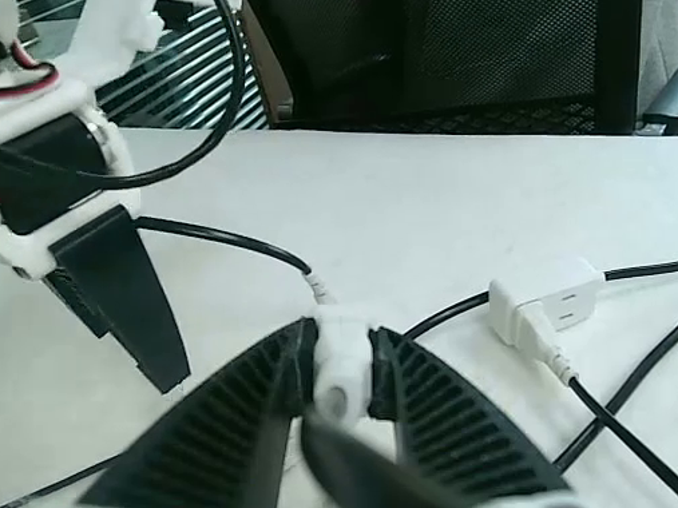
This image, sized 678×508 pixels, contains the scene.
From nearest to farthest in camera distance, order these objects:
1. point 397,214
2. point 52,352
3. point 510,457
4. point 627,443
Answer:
point 510,457 < point 627,443 < point 52,352 < point 397,214

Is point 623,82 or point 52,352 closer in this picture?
point 52,352

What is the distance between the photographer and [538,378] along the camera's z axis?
0.875 feet

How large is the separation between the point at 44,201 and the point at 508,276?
19.6cm

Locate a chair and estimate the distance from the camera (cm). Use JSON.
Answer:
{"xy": [488, 24], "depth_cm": 60.6}

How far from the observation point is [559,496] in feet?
0.263

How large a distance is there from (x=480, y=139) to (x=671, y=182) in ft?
0.463

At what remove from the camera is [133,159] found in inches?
20.77

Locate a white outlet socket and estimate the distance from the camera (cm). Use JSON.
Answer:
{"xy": [548, 301], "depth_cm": 27.2}

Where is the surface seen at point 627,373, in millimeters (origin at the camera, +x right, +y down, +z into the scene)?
(126, 52, 260)

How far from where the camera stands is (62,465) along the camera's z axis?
0.272 m

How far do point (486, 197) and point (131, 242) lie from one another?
0.873ft

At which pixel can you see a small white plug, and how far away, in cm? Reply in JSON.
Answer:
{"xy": [341, 369], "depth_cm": 11.8}

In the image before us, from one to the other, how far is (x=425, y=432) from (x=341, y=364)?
0.090 feet

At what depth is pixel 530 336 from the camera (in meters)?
0.260

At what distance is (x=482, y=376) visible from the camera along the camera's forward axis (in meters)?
0.273

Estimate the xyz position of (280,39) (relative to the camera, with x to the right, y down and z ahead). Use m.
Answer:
(-0.073, -0.267, 0.755)

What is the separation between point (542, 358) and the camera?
25.7 cm

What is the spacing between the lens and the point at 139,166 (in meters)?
0.513
